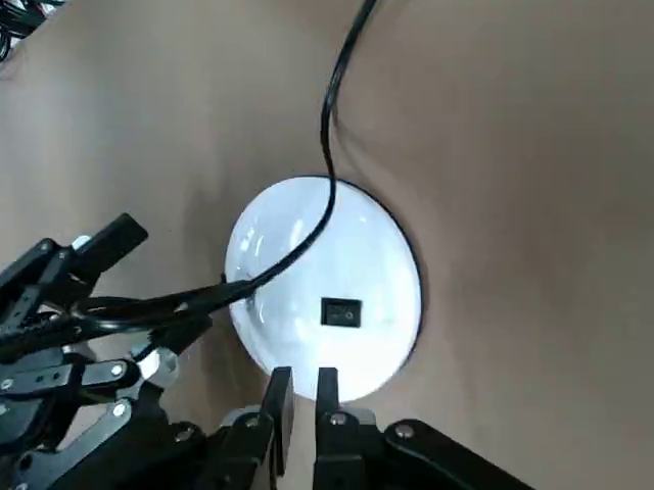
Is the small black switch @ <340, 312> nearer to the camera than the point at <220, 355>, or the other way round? The small black switch @ <340, 312>.
